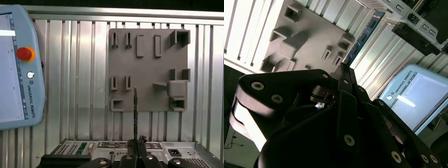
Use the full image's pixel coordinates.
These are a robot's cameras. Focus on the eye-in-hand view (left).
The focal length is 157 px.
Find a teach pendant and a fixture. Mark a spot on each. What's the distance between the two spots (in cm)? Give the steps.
Teach pendant: at (16, 71), depth ≈ 37.5 cm
Fixture: at (150, 71), depth ≈ 41.0 cm
Difference across the image ≈ 33.0 cm
Depth difference = 41.0 - 37.5 = 3.5 cm
Straight-line distance = √(difference across the image² + depth difference²) = √(33.0² + 3.5²) = 33.2 cm
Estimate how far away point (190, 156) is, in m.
0.364
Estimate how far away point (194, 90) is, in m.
0.419
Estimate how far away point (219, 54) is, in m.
0.419
